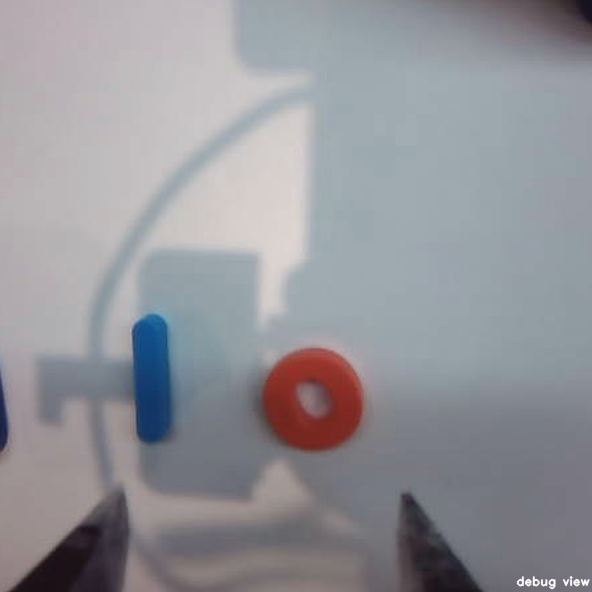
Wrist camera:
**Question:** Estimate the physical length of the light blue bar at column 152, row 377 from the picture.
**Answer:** 33 mm.

